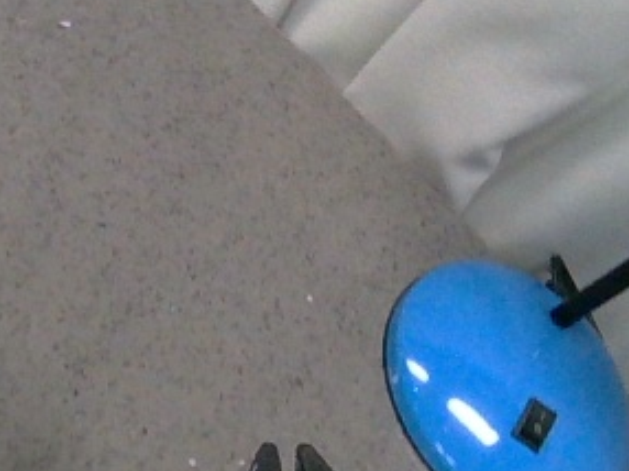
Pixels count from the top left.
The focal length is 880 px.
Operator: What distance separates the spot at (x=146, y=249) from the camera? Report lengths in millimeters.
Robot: 384 mm.
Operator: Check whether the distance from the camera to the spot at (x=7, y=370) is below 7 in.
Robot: Nope.
